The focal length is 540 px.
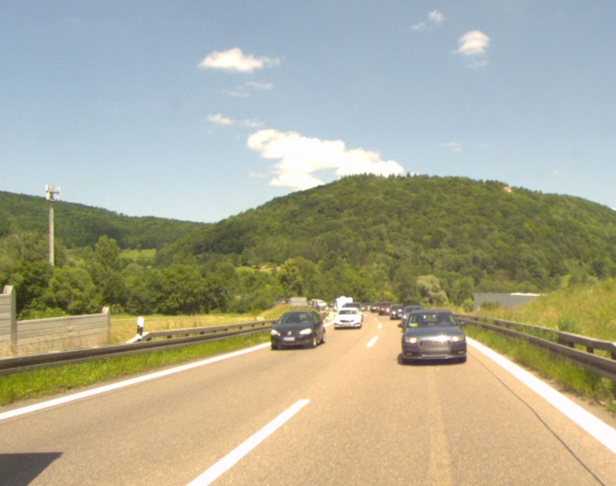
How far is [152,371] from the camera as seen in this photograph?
49.0ft

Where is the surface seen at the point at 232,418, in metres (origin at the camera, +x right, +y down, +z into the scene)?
(-1.09, 2.74, 8.57)

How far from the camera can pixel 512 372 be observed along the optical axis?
37.8 ft

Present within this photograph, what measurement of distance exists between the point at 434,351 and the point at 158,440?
8031mm

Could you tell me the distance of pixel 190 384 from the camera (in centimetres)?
1288

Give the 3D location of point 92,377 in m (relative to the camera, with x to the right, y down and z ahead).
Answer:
(-4.45, 3.00, 12.85)

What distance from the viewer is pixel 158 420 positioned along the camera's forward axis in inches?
349

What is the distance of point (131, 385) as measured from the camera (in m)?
13.1

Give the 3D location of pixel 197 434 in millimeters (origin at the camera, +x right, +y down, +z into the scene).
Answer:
(-1423, 2626, 7647)

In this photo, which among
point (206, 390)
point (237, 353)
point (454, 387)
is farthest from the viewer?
point (237, 353)

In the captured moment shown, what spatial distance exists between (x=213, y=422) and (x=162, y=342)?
10.6m

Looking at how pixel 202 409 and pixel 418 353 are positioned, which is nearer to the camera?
pixel 202 409

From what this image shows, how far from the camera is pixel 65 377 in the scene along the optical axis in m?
12.0

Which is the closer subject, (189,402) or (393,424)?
(393,424)

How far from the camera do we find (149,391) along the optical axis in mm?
12066

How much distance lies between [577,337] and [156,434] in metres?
8.65

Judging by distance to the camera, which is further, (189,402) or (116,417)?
(189,402)

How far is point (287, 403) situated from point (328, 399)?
716 millimetres

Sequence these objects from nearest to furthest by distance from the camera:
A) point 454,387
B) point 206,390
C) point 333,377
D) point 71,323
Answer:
point 454,387
point 206,390
point 333,377
point 71,323

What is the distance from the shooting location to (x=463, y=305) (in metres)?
34.7

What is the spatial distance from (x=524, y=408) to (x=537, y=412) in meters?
0.39

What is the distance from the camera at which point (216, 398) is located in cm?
1072

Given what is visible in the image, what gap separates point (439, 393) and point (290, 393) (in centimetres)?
296
